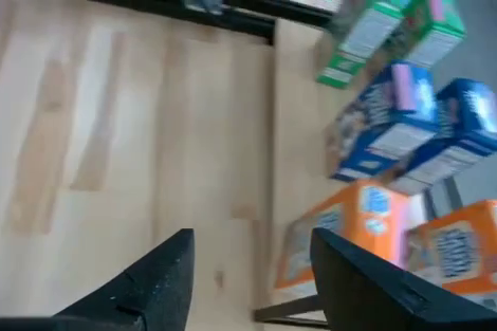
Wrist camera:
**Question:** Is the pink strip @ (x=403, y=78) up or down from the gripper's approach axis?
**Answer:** up

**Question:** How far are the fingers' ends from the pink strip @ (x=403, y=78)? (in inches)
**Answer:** 10.9 in

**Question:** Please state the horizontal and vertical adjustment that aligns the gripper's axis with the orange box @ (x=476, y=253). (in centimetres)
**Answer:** right by 19.3 cm and down by 9.4 cm

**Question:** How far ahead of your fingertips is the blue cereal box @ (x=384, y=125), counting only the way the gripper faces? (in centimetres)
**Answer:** 21.8 cm

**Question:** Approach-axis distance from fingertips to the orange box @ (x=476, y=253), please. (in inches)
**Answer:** 5.9 in

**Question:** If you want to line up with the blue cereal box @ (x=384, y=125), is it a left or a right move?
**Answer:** right

